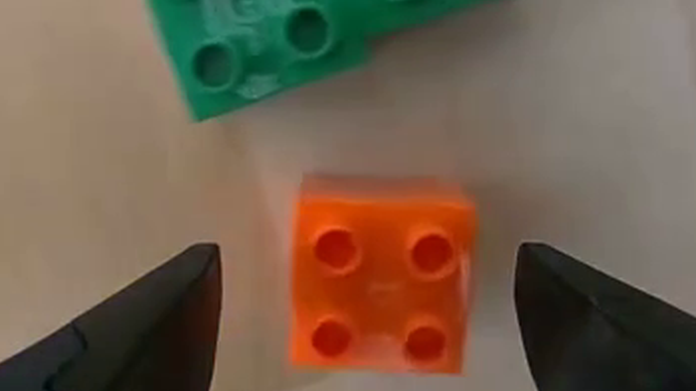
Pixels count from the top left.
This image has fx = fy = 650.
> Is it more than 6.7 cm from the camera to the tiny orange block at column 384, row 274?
Yes.
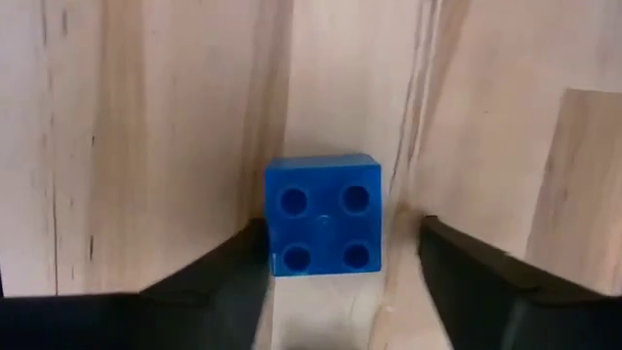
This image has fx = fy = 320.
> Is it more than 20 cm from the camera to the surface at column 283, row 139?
No.
